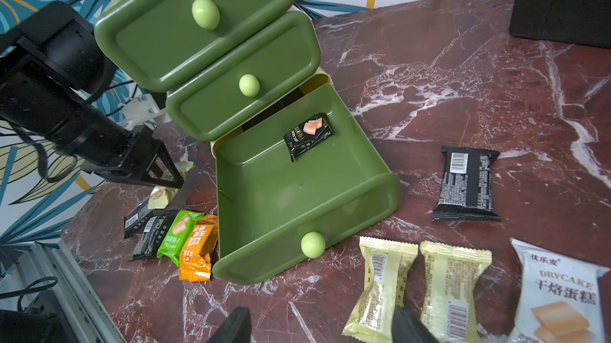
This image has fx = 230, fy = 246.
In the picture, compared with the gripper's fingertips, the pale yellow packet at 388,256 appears higher.
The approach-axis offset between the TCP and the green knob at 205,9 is 197mm.
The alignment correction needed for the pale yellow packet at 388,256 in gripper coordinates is 62mm right and 61mm down.
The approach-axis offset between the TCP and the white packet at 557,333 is 36mm.
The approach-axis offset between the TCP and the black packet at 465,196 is 135mm.
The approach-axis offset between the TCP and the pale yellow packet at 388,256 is 103mm.
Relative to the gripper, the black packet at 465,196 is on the right.
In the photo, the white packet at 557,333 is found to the right of the gripper.
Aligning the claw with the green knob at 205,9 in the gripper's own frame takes 108mm left and 130mm up.
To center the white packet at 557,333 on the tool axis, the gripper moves 158mm right and 63mm down.
